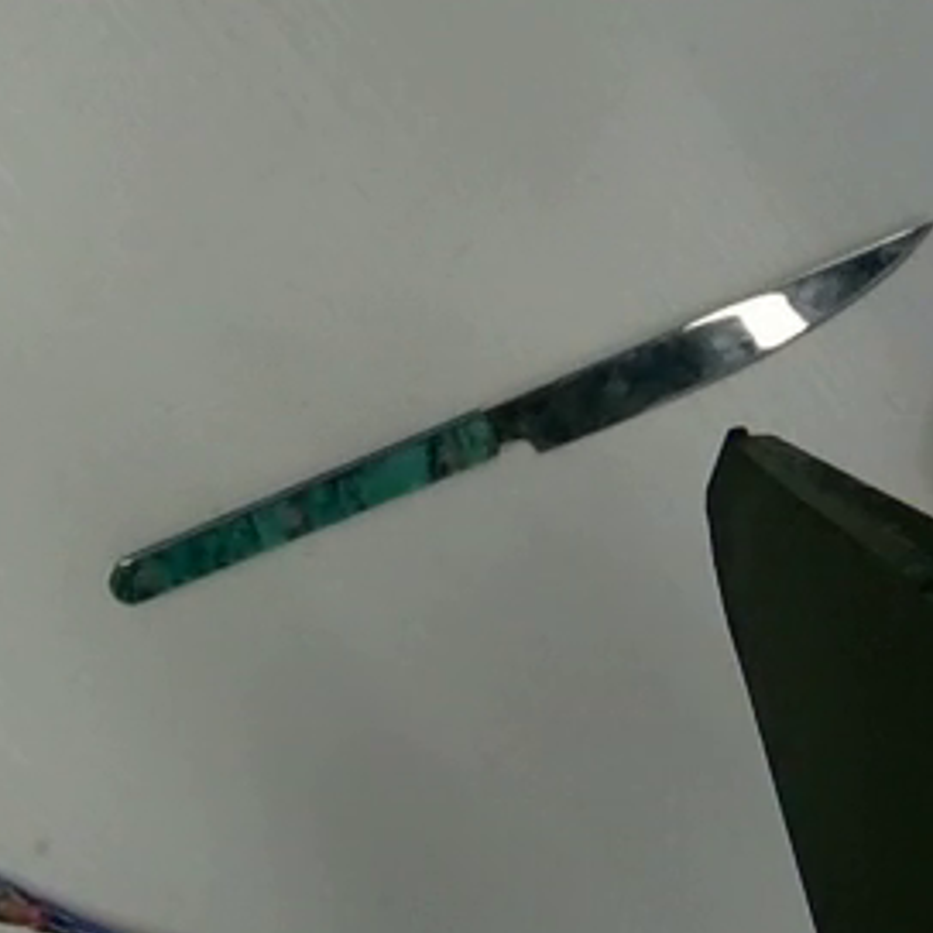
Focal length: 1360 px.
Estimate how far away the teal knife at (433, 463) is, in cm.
35.9
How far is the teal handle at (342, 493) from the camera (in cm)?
38.0
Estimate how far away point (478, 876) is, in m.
0.387
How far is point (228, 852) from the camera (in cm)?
39.7
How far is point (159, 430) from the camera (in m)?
0.370
